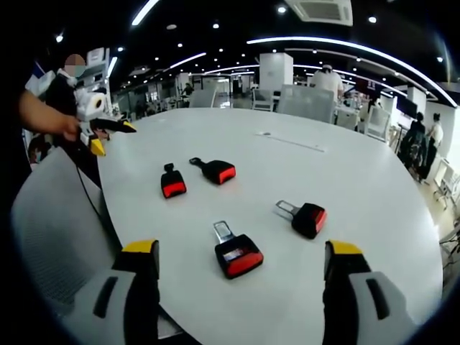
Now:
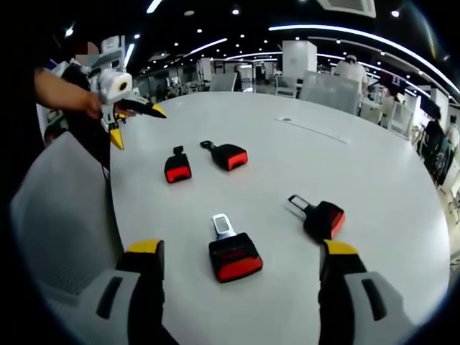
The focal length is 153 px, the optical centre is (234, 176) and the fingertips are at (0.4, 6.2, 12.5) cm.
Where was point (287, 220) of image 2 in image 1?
[276, 222]
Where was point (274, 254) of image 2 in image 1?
[270, 249]
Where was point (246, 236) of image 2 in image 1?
[246, 237]
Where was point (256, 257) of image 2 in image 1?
[258, 253]
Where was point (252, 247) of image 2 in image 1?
[253, 245]
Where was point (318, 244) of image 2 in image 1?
[307, 239]
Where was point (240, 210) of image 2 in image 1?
[235, 217]
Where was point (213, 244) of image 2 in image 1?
[219, 246]
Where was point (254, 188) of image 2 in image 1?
[245, 198]
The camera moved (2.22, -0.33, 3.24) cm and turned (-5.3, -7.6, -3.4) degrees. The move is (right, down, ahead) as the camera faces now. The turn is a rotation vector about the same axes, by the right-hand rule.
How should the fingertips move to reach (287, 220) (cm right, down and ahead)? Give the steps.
Same point in image 1: (276, 222)
Lens distortion: small
With the camera's turn undone = (276, 222) rotated by (5.3, 7.6, 3.4) degrees = (295, 212)
Shift in x = 295 - 287 = 8 px, too small to triangulate
Depth ≈ 19.4 cm
Right of the camera ≈ 7.1 cm
Down from the camera ≈ 5.9 cm
From the fingertips = (right, down, depth) - fingertips = (7.1, 5.9, 19.4) - (0.4, 6.2, 12.5) = (6.7, -0.3, 6.9) cm
Between the fingers? no
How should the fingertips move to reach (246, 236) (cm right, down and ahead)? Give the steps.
Same point in image 1: (246, 237)
Lens distortion: small
With the camera's turn undone = (246, 237) rotated by (5.3, 7.6, 3.4) degrees = (263, 223)
Shift in x = 263 - 246 = 17 px
Pixels from centre = 263 - 234 = 29 px
Depth = (focal length * move right - pixels from centre * move ahead) / shift = (153 * 2.22 - 29 * 3.24) / 17 = (339.66 - 93.96) / 17 = 245.7 / 17 = 14.5 cm
Right of the camera ≈ 1.1 cm
Down from the camera ≈ 6.0 cm
From the fingertips = (right, down, depth) - fingertips = (1.1, 6.0, 14.5) - (0.4, 6.2, 12.5) = (0.7, -0.2, 2.0) cm
Between the fingers? no
